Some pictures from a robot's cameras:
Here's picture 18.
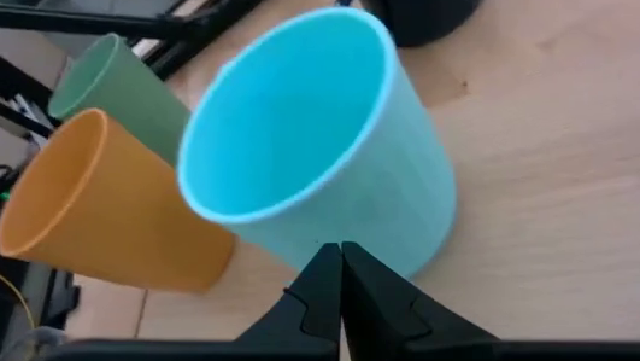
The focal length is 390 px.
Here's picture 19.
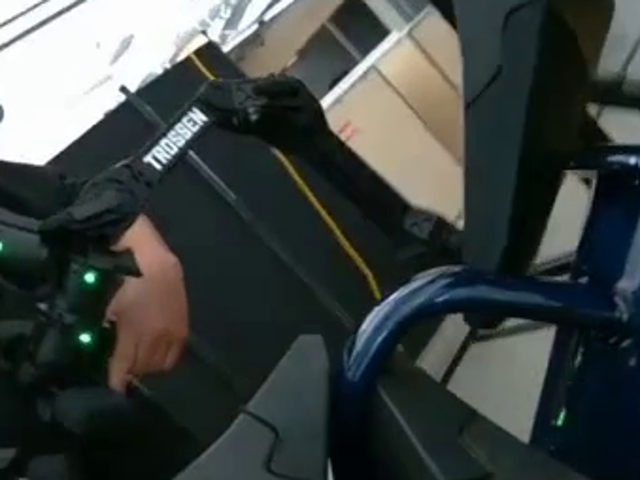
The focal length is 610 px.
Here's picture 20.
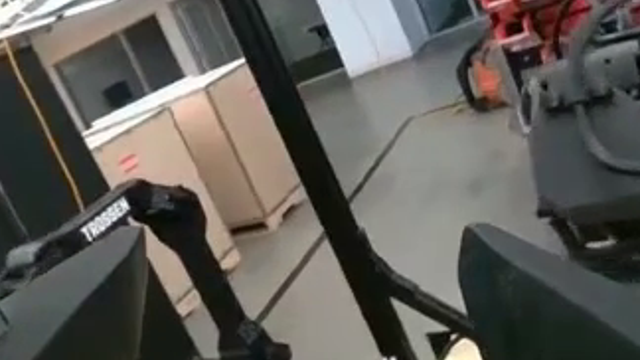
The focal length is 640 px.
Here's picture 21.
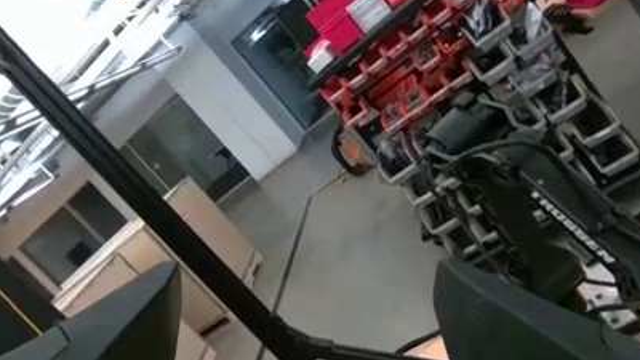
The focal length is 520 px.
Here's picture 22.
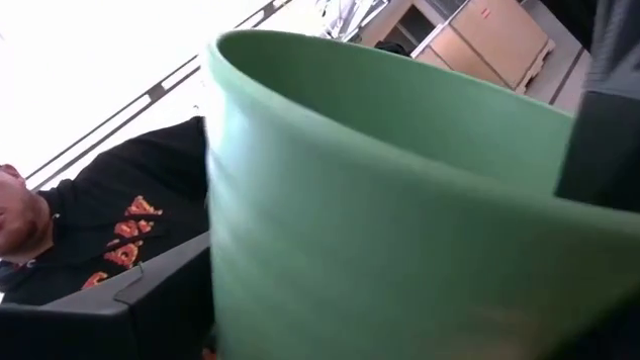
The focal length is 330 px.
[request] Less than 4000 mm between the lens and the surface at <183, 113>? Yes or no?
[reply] yes
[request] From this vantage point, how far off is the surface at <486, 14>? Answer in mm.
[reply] Approximately 3339 mm.
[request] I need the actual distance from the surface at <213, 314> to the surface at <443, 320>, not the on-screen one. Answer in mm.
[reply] My estimate is 66 mm.
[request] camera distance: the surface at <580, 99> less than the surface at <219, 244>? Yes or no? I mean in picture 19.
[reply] yes
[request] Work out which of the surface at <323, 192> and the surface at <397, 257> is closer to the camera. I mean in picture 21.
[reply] It's the surface at <397, 257>.
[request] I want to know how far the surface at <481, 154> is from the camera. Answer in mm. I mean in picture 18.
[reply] 186 mm.
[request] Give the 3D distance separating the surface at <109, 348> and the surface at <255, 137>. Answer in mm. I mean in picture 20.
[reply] Around 4337 mm.
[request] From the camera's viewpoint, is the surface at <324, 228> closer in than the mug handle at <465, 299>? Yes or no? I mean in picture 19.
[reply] no
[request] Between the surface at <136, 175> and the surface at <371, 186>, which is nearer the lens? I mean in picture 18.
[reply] The closer one is the surface at <371, 186>.
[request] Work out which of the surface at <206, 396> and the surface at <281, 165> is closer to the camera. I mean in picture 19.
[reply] The surface at <206, 396> is in front.
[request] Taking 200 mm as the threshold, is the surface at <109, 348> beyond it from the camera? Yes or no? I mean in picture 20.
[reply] no
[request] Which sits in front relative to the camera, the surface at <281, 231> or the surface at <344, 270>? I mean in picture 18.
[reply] It's the surface at <344, 270>.
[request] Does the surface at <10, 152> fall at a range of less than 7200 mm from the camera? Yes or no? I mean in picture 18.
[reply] yes
